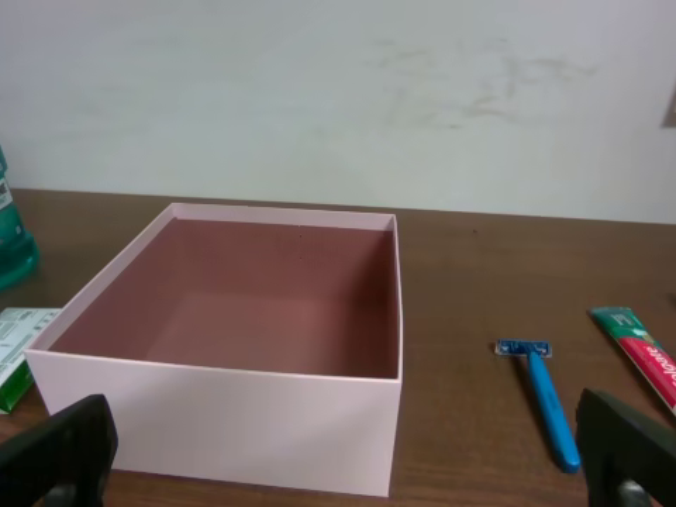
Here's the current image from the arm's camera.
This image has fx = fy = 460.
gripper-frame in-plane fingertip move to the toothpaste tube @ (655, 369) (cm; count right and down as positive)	23.4, 14.4
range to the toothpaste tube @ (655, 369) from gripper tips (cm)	33.7
